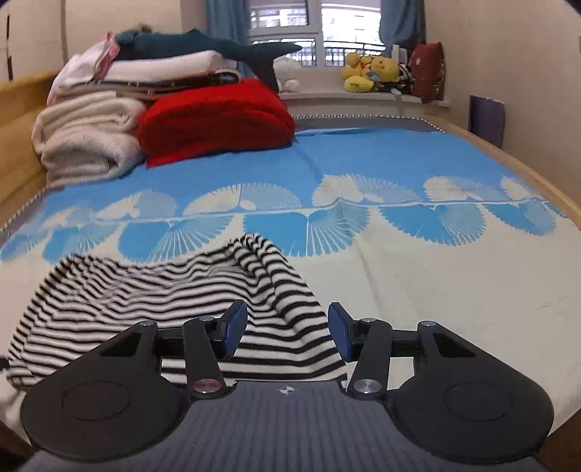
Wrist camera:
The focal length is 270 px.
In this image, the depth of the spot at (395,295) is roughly 0.36 meters.
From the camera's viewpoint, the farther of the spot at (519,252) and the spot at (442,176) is the spot at (442,176).
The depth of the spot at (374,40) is 1.67 meters.
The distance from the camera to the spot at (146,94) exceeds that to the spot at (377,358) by 0.78 meters.
